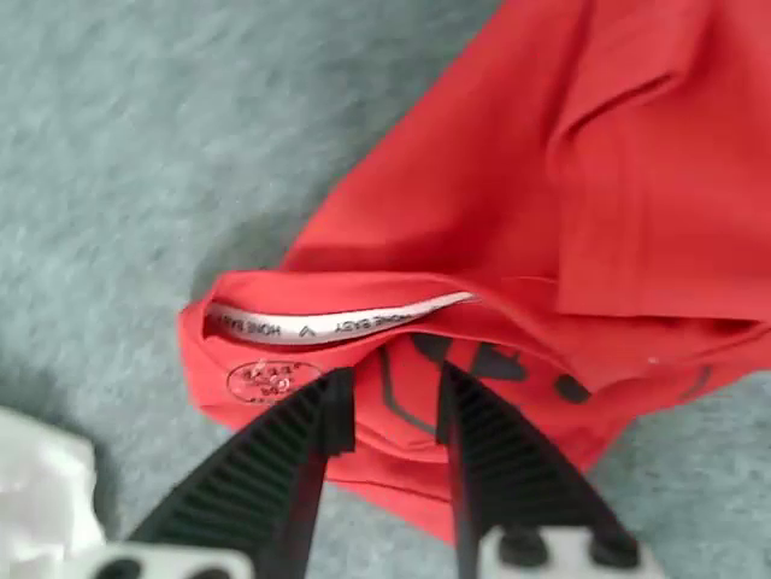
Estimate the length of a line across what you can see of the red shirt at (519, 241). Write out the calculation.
Real size: about 13.3 cm
Opposite edges: (403, 120), (674, 403)
Size in pixels = sqrt((674 - 403)^2 + (403 - 120)^2) = 392 px
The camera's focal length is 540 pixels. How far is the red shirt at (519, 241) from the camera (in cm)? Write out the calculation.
Distance from the camera = focal length * real size / size in pixels = 540 * 13.3 / 392 = 18.3 cm
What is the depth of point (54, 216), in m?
0.212
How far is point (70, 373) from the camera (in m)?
0.225
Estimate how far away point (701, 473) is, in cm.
21.4
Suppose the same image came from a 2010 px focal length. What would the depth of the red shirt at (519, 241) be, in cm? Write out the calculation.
Distance from the camera = focal length * real size / size in pixels = 2010 * 13.3 / 392 = 68.2 cm
